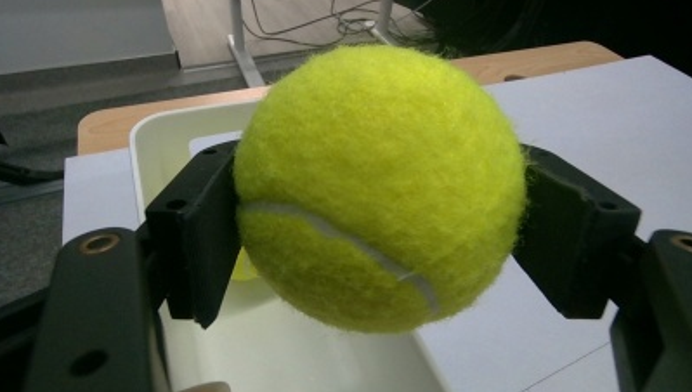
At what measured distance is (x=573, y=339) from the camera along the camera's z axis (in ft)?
0.831

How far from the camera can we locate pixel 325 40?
2.083m

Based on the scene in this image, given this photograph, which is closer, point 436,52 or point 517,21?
point 517,21

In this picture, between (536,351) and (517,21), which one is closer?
(536,351)

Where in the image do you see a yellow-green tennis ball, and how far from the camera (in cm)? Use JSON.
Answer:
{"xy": [380, 188], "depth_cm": 5.8}

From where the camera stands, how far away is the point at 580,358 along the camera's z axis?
9.63 inches

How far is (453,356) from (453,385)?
18 millimetres

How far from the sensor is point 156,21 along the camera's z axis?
60.23 inches

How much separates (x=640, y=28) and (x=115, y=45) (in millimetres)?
1914

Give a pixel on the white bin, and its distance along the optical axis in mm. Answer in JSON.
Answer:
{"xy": [156, 139], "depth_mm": 237}

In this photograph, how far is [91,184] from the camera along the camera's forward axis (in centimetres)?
31.1

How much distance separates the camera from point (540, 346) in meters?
0.247

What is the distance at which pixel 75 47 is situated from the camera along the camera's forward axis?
1455 millimetres

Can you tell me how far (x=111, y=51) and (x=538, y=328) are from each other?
1.805 metres

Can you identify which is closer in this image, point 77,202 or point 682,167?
point 77,202

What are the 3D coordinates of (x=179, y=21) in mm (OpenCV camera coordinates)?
(-891, -933, 2013)

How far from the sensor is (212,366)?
8.63 inches

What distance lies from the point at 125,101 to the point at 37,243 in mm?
705

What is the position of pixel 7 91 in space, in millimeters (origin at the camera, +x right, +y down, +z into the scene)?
(-1297, -402, 1441)
